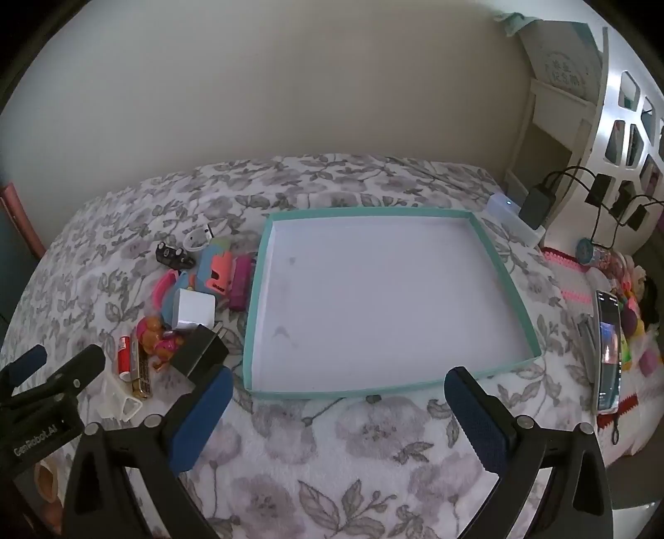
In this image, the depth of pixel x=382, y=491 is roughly 16.1 cm.
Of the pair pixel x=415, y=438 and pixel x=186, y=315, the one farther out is pixel x=186, y=315.
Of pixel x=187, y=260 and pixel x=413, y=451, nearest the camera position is pixel x=413, y=451.
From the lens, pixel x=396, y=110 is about 43.5 cm away.
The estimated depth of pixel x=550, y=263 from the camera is 31.4 cm.
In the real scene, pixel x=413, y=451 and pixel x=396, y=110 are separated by 58.9 cm, point to point.
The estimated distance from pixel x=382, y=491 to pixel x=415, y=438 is 5.6 cm.
